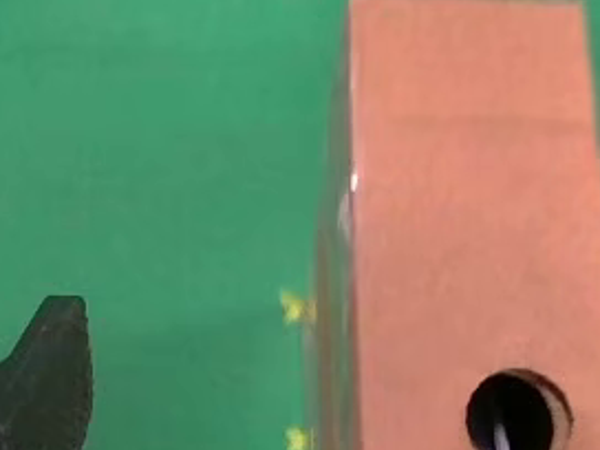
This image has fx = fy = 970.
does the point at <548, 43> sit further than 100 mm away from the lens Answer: yep
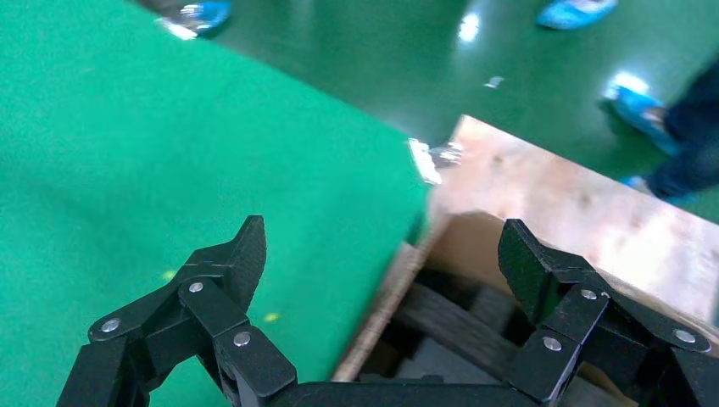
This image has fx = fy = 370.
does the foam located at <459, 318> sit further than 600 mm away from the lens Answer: nope
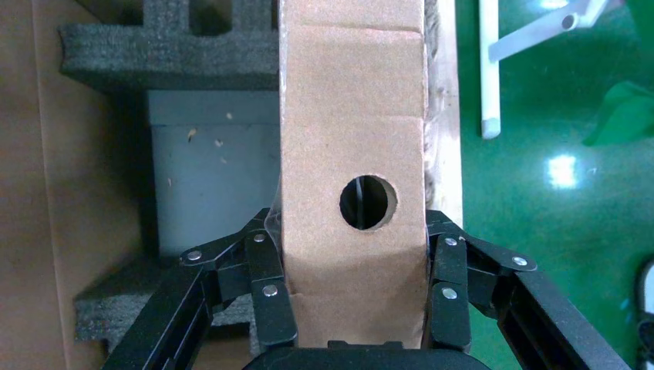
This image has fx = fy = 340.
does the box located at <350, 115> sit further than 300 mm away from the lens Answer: nope
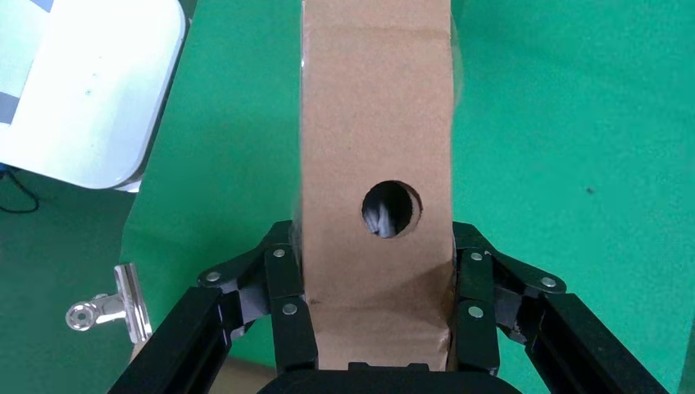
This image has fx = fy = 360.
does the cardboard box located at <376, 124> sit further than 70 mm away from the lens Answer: yep
